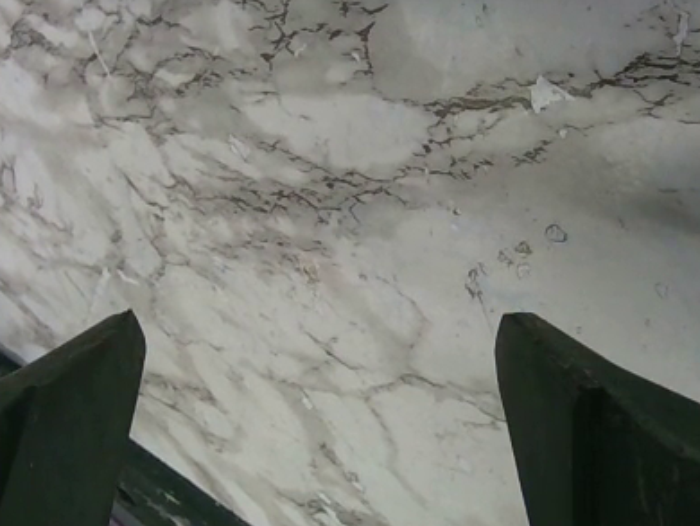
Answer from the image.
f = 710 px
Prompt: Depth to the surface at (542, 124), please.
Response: The surface at (542, 124) sits about 16.8 cm away.

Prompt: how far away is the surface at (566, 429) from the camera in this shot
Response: 10.6 cm.

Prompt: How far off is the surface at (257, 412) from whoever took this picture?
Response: It's about 35.7 cm away.

